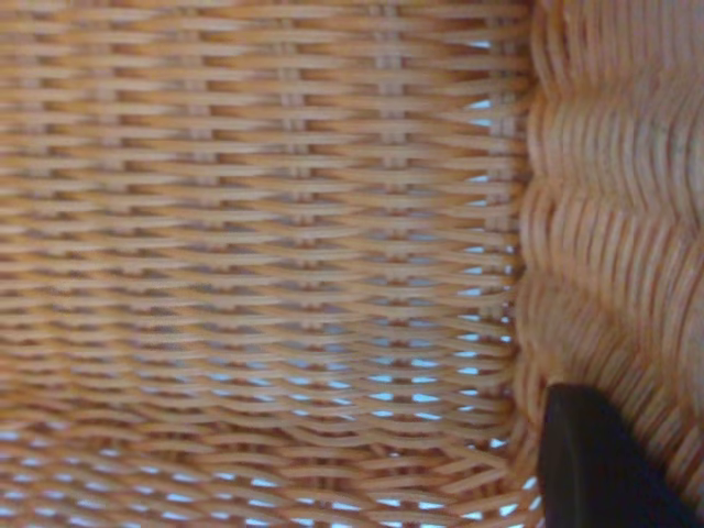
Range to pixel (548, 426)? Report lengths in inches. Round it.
5 inches.
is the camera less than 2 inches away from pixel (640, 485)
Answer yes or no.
No.
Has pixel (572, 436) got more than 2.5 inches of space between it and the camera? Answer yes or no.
Yes.
